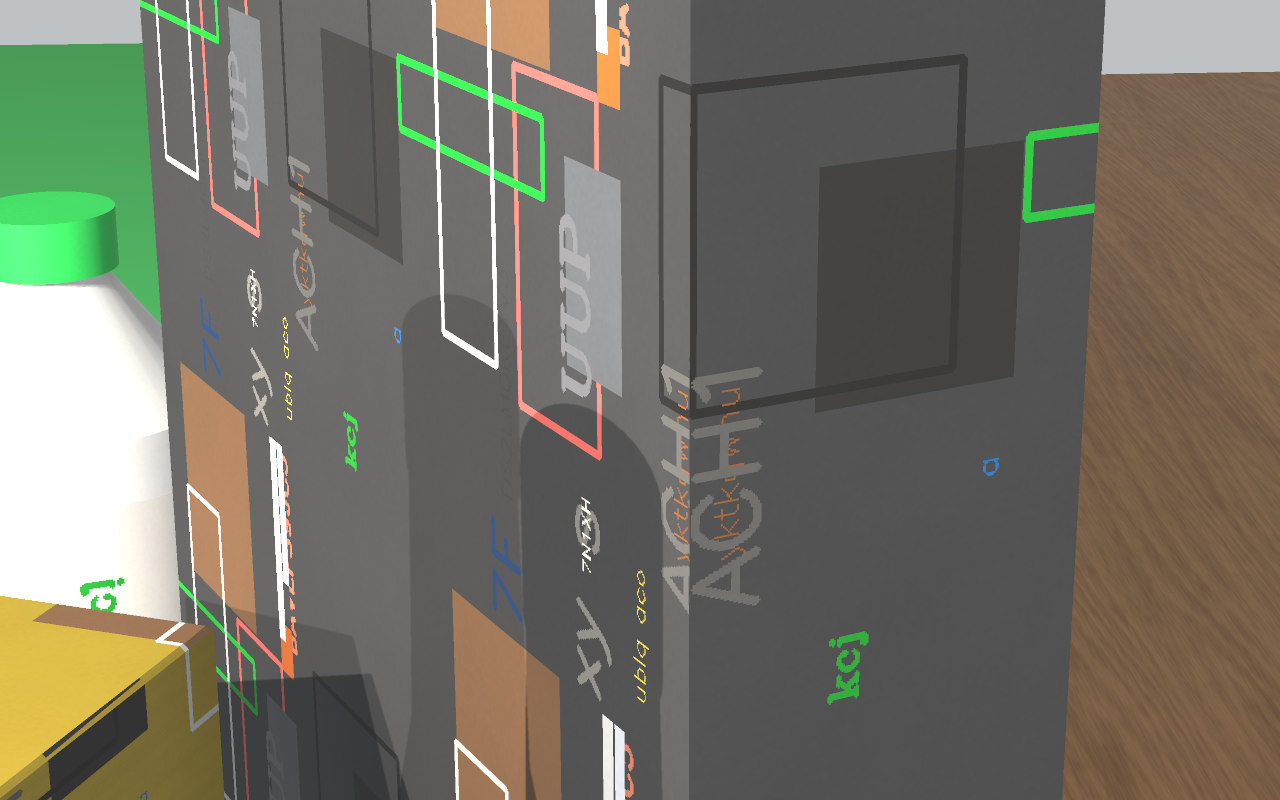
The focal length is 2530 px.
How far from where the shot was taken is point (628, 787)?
0.306 m

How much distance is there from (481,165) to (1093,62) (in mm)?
77

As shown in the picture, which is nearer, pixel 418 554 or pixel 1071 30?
pixel 1071 30

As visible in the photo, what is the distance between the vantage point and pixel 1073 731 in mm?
2189

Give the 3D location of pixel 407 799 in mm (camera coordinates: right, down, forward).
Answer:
(-35, 59, 376)

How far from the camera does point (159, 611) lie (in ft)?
1.813

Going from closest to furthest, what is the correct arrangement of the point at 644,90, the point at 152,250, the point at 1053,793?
the point at 644,90 < the point at 1053,793 < the point at 152,250

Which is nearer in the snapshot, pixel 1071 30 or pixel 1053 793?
pixel 1071 30

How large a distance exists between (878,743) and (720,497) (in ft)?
0.137

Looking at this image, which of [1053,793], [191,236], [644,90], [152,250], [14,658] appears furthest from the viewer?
[152,250]

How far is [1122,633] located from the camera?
2.386 m

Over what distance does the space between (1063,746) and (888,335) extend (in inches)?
2.54

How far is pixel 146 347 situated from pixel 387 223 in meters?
0.216

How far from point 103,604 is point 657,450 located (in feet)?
0.943

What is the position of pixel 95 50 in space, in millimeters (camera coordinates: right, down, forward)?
(-321, -206, 1494)

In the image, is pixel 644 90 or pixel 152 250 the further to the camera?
pixel 152 250

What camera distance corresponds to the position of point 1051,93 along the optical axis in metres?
0.288

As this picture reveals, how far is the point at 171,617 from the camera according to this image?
1.822 ft

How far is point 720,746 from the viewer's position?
0.292 m

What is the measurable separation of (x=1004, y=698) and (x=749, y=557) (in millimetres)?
45

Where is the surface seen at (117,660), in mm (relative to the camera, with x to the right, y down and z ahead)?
(-71, 35, 344)

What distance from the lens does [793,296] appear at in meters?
0.279

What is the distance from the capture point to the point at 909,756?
306 millimetres
